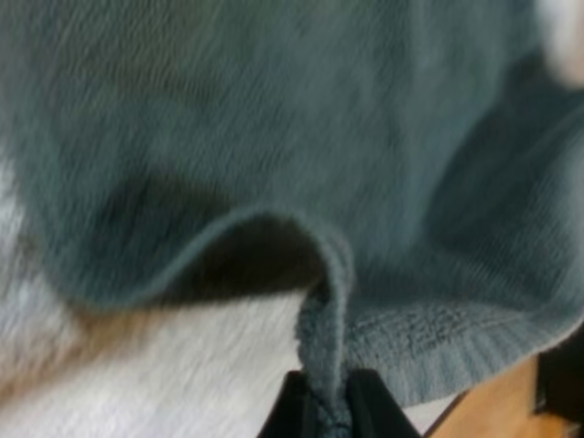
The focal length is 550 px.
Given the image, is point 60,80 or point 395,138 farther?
point 395,138

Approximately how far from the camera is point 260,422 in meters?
0.205

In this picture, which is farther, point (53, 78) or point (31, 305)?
point (31, 305)

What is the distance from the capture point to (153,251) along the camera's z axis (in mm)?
104

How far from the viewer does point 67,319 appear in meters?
0.137

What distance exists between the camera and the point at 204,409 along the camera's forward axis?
0.180 metres

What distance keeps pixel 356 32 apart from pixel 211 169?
0.178 ft

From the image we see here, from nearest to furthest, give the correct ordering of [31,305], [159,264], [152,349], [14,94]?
[14,94] → [159,264] → [31,305] → [152,349]

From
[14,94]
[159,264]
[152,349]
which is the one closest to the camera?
[14,94]

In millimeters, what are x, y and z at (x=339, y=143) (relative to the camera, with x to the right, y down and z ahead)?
(9, -21, 134)

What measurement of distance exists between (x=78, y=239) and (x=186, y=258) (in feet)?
0.072

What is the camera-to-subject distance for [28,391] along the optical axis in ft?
0.436

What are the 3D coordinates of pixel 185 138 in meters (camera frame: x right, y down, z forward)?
(-0.022, -0.017, 0.103)

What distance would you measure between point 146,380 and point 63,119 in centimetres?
9.3

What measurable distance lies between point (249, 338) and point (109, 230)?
0.101m

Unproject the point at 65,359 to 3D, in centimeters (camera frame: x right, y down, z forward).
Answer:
(-5.9, 3.2, 13.8)

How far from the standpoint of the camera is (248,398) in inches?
7.74

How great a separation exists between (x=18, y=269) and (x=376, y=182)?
8.7 centimetres

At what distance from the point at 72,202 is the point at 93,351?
0.065m

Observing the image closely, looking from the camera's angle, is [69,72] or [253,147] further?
[253,147]

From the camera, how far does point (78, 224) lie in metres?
0.093

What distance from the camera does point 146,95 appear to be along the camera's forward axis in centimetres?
9.6

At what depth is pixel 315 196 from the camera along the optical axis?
0.424 feet
